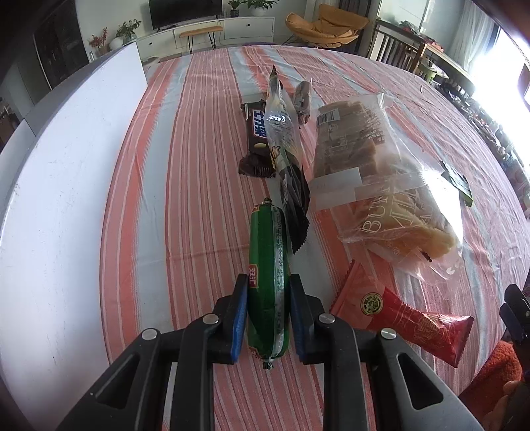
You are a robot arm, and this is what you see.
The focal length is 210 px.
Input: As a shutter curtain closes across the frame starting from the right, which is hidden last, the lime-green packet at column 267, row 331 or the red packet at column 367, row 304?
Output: the lime-green packet
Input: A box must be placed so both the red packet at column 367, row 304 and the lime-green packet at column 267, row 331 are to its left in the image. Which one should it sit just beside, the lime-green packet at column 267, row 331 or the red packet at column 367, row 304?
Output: the red packet
